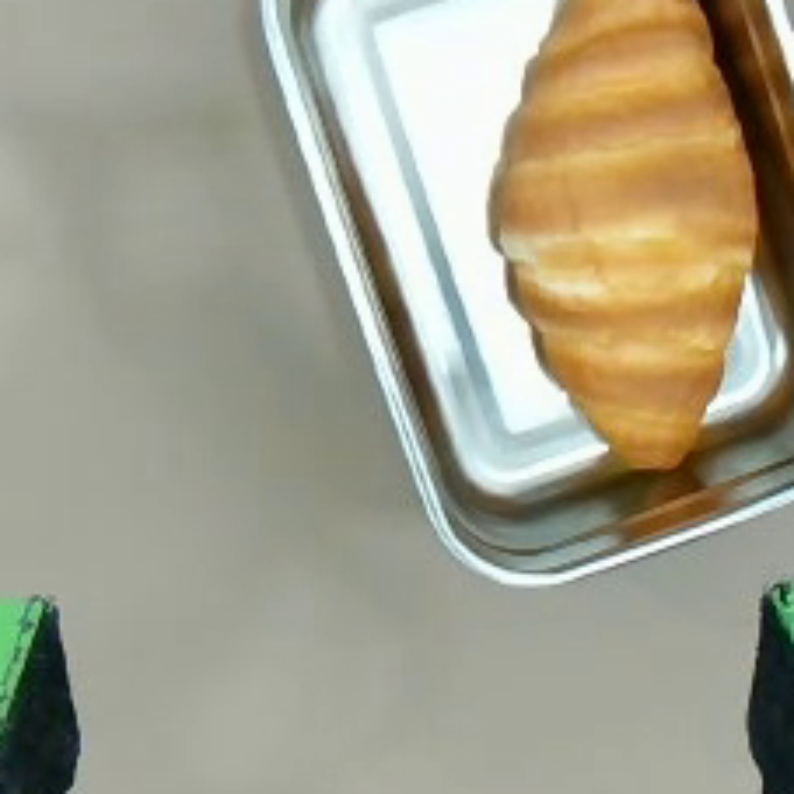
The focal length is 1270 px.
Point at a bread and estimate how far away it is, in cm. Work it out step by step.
Position in the image: (624, 211)
Edge pixels: (560, 1), (696, 435)
Size in the image = sqrt((696 - 560)^2 + (435 - 1)^2) = 455 px
Actual size: about 12.5 cm
Distance = focal length * actual size / size in the image = 1270 * 12.5 / 455 = 34.9 cm
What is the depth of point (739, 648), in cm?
38.2
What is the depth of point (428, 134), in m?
0.361
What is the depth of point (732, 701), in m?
0.384
